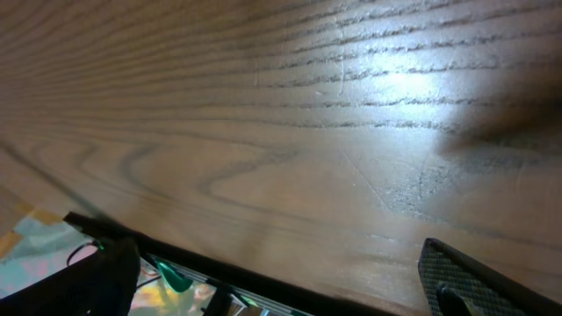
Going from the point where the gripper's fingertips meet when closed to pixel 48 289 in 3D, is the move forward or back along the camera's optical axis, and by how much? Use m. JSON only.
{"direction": "back", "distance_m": 0.034}

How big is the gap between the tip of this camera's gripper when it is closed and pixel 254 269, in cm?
23.5

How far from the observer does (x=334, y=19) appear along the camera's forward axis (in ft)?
0.267

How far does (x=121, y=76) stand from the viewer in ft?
0.484

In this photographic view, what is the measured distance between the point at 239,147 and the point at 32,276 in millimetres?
1032

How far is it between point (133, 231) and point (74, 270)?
43.4cm

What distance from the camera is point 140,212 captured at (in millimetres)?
342

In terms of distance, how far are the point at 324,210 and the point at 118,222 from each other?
16.17 inches

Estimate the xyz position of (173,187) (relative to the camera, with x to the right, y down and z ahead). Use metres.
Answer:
(-0.086, 0.025, 0.234)

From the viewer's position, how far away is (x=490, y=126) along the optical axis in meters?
0.085

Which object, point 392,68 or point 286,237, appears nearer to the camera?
point 392,68

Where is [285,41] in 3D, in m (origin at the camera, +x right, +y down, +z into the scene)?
(0.002, -0.038, 0.093)

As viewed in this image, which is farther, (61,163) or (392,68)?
(61,163)

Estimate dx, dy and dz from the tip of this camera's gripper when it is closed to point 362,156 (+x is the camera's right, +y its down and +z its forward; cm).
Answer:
(3.4, -3.5, 2.2)

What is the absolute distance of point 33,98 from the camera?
0.220 m

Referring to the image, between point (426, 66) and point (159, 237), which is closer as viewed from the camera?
point (426, 66)

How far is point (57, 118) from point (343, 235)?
0.239 meters

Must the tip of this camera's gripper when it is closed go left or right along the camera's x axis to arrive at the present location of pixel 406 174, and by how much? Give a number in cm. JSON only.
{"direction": "right", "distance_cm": 5.1}

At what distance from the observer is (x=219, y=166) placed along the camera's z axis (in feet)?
0.569

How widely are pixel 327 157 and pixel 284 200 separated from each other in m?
0.054

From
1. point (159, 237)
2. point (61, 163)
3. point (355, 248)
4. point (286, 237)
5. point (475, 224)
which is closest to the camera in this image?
point (475, 224)

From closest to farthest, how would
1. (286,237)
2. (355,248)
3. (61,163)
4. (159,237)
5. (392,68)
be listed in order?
(392,68) → (355,248) → (286,237) → (61,163) → (159,237)

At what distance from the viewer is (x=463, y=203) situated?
113mm

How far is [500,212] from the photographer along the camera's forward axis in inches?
4.25

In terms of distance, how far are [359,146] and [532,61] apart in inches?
2.23

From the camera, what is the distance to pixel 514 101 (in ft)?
0.253

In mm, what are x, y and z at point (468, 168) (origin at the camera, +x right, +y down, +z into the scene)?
(67, 4, 99)
